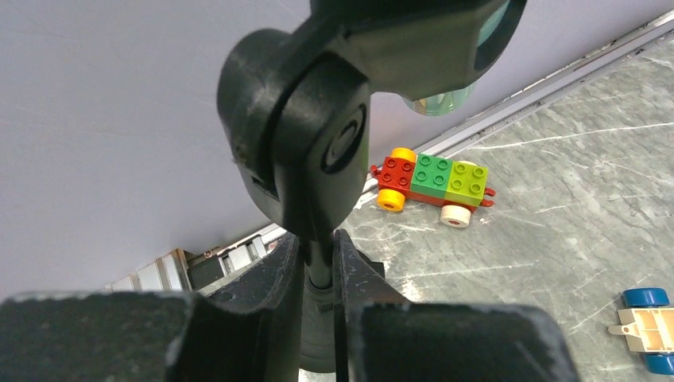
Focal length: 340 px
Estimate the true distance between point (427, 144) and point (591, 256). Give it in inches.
7.5 in
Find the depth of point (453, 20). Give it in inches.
3.4 in
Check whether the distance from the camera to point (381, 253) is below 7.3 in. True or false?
False
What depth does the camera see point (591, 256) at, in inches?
12.3 in
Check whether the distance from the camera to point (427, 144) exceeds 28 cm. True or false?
True
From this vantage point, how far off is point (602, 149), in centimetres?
35.0 cm
